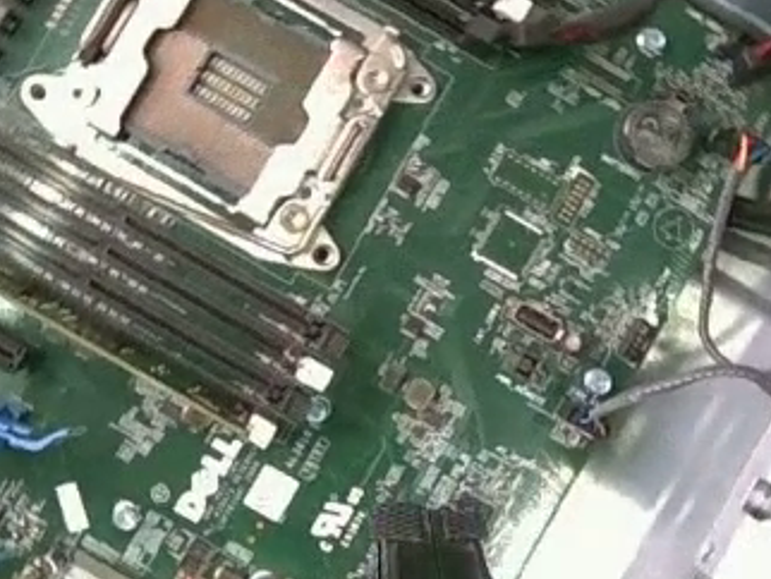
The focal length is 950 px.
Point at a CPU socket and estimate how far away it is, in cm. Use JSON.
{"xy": [226, 87], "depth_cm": 27.1}
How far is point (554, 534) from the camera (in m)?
0.275
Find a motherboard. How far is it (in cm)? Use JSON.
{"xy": [113, 223], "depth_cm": 26.8}
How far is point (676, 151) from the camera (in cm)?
27.3
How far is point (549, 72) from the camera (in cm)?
27.8
